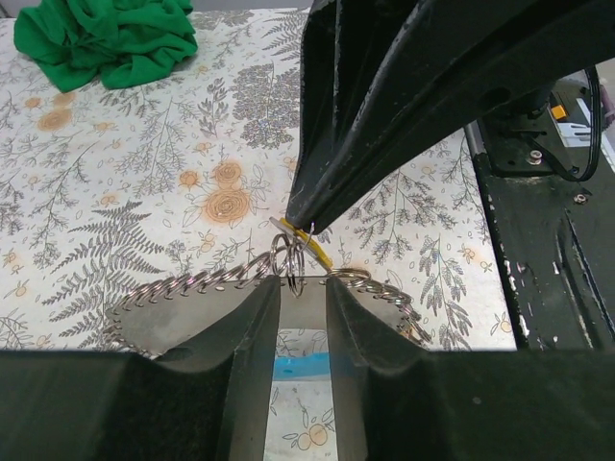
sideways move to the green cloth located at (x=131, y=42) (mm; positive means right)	-213
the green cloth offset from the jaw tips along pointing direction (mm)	389
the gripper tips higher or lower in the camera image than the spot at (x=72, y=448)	higher
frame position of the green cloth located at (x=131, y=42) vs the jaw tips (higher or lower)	higher
